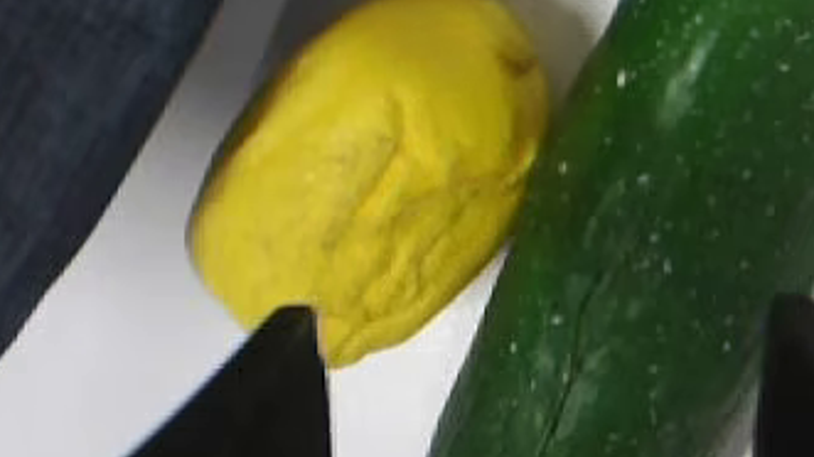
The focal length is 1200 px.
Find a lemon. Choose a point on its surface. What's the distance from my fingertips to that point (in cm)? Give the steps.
Where the fingertips would meet: at (531, 385), depth ≈ 12.1 cm
Lemon: at (379, 163), depth ≈ 18.5 cm
Ahead = object depth − fingertip depth = 18.5 − 12.1 = 6.4 cm
Right of the fingertips ≈ -2.4 cm
Down from the fingertips ≈ -2.1 cm
Distance = √(ahead² + right² + down²) = √(6.4² + (-2.4)² + (-2.1)²) = 7.2 cm
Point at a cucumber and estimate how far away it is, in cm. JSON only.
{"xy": [662, 303], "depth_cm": 17.7}
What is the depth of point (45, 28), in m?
0.167
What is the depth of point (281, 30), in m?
0.237
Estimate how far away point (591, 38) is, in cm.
21.5
